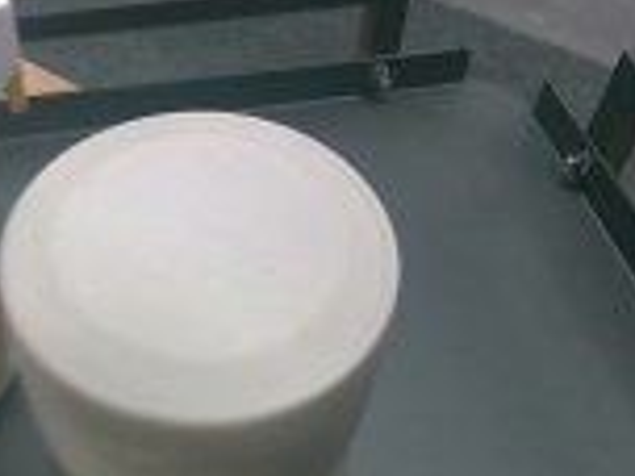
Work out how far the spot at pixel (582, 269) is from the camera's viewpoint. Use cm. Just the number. 36.4
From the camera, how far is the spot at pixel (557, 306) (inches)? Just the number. 13.8
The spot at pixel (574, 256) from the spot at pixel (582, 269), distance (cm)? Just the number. 0.6
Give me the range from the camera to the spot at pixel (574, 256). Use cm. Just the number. 36.7
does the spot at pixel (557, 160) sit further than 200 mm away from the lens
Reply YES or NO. YES
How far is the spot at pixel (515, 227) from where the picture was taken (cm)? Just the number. 37.2
